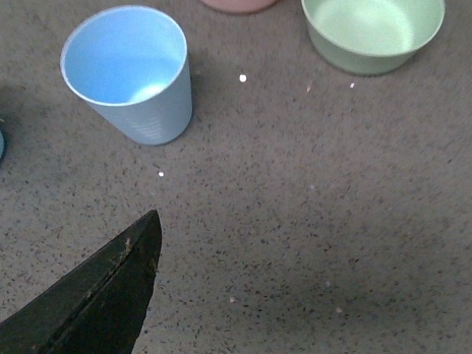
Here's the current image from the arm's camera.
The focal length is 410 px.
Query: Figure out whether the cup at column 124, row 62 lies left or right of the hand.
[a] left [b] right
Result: a
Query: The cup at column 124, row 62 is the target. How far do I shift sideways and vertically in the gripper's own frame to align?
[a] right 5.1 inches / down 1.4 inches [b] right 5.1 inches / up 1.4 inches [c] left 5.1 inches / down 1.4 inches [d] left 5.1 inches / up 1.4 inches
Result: c
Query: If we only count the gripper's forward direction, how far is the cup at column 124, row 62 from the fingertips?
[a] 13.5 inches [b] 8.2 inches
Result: b
